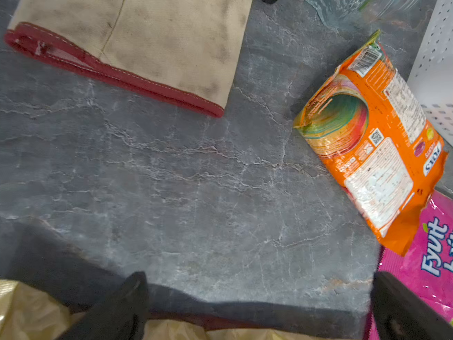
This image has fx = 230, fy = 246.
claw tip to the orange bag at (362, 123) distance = 158 millimeters
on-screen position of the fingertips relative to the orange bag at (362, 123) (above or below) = below
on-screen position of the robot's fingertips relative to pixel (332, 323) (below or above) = above
